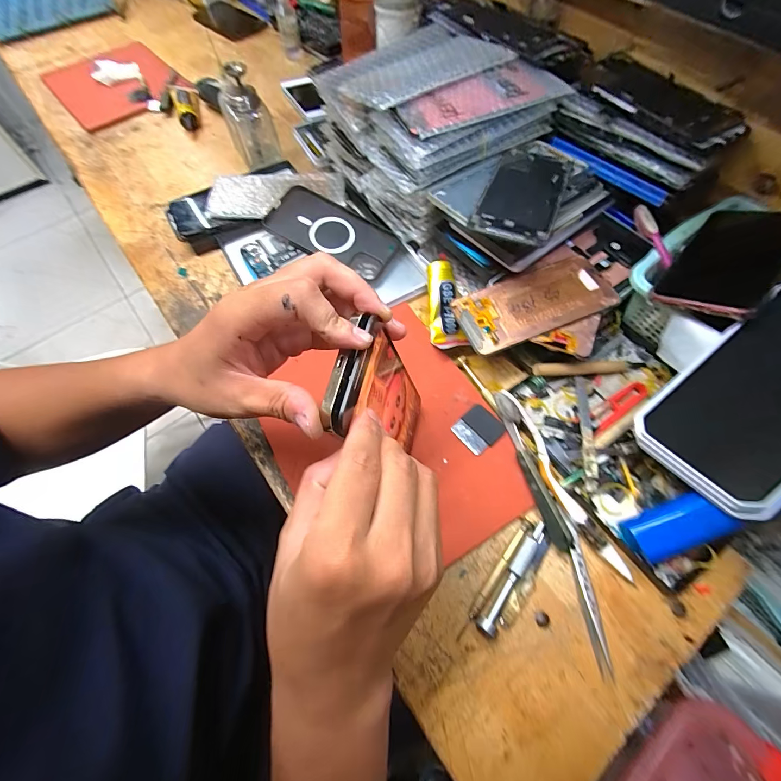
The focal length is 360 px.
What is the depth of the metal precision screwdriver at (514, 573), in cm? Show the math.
Edge pixels: (545, 526), (483, 635)
Physical size parallel to the image plane ≈ 10.1 cm
Apparent size = √((545 - 483)² + (635 - 526)²) = 125 px
Distance from the camera = focal length × physical size / apparent size = 360 × 10.1 / 125 = 29.1 cm
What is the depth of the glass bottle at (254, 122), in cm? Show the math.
Edge pixels: (225, 62), (267, 167)
Physical size parallel to the image plane ≈ 15.9 cm
Apparent size = √((267 - 225)² + (167 - 62)²) = 113 px
Distance from the camera = focal length × physical size / apparent size = 360 × 15.9 / 113 = 50.7 cm
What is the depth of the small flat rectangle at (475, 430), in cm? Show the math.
Edge pixels: (463, 414), (494, 445)
Physical size parallel to the image plane ≈ 4.2 cm
Apparent size = √((494 - 463)² + (445 - 414)²) = 44 px
Distance from the camera = focal length × physical size / apparent size = 360 × 4.2 / 44 = 34.4 cm
